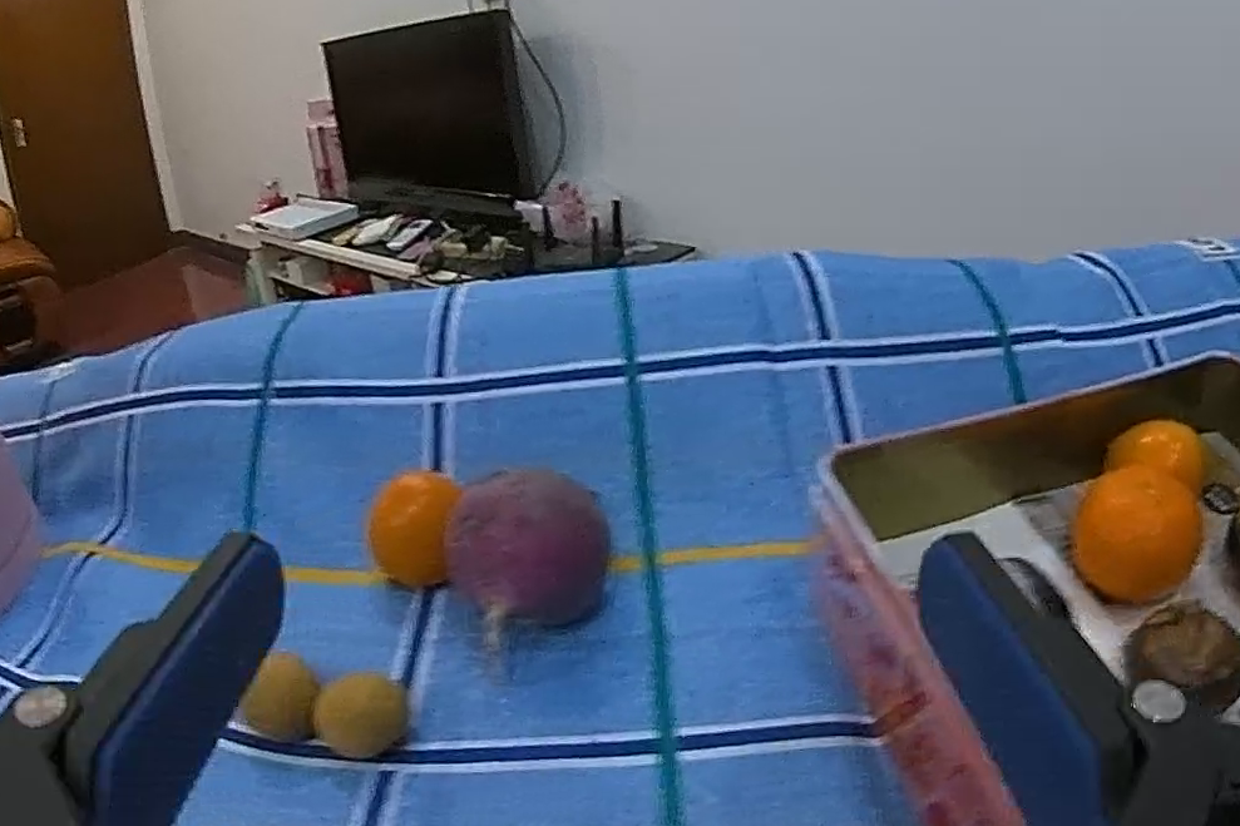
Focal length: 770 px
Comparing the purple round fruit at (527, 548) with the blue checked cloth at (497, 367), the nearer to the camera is the purple round fruit.
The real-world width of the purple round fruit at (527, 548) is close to 5.1cm.
